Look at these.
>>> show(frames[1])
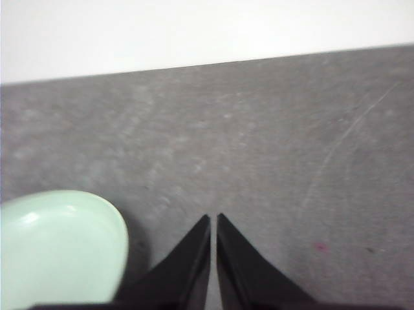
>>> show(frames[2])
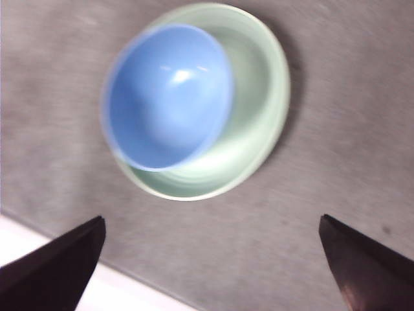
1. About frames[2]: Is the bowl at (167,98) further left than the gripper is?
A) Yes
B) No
A
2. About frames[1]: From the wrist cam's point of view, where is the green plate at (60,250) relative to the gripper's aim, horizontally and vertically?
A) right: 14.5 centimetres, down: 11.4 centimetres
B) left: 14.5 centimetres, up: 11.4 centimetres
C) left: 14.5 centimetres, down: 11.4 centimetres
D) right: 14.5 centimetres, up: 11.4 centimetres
C
